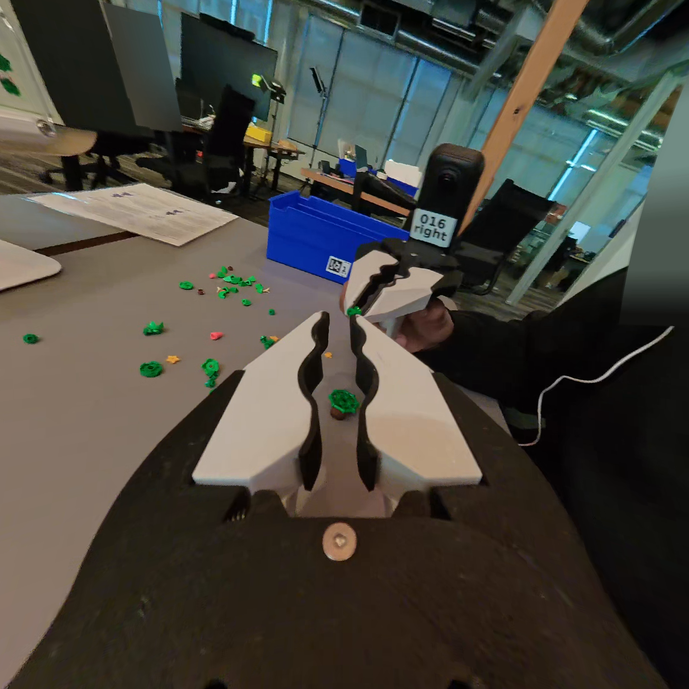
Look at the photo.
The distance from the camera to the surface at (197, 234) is 52.1 centimetres.
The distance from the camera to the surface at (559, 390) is 34.3 centimetres.
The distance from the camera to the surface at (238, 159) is 221.6 centimetres.
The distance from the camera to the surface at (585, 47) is 288.1 centimetres.
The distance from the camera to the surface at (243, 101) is 185.3 centimetres.
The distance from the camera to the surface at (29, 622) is 12.4 centimetres.
